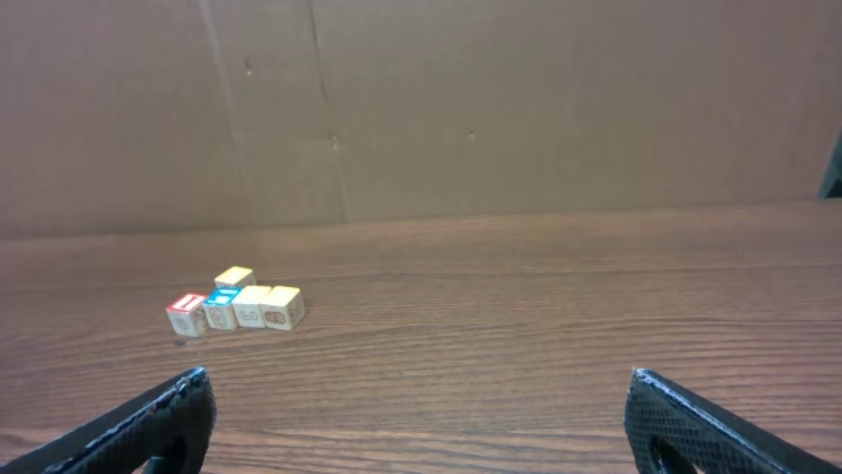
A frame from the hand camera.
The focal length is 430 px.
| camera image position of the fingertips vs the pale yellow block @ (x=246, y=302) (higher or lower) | lower |
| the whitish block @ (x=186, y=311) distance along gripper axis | 27 centimeters |
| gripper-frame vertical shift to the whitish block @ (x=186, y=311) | 17 centimeters down |
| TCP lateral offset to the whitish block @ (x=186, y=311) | 23 centimeters to the left |
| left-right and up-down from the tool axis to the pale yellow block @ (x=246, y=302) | 17 centimeters to the left; 16 centimeters down |
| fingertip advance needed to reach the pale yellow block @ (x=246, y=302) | 28 centimeters |
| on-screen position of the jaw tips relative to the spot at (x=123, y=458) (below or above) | above |
